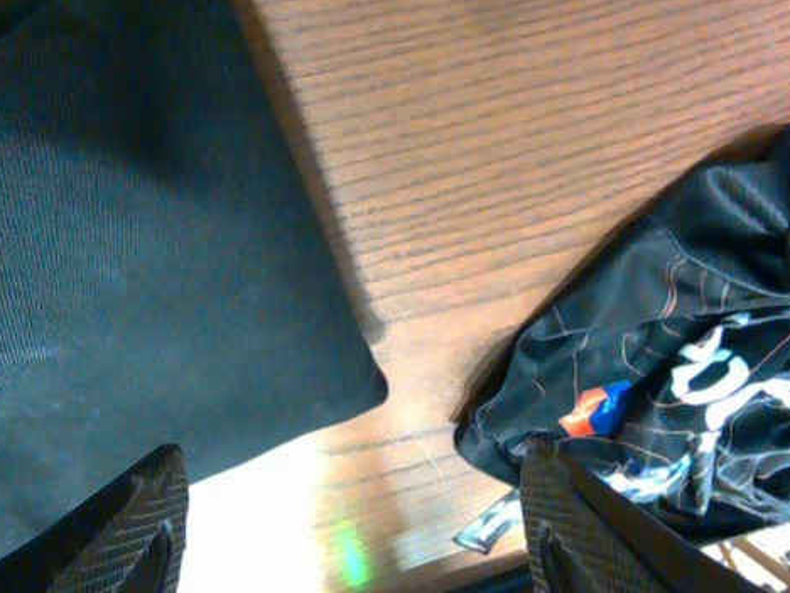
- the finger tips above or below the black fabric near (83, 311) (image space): below
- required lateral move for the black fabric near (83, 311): left
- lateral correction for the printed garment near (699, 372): right
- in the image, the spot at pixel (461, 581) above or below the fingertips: below
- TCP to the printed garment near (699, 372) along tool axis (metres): 0.136
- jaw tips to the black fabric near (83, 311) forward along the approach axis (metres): 0.066
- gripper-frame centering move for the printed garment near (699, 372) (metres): 0.156 right / 0.066 down
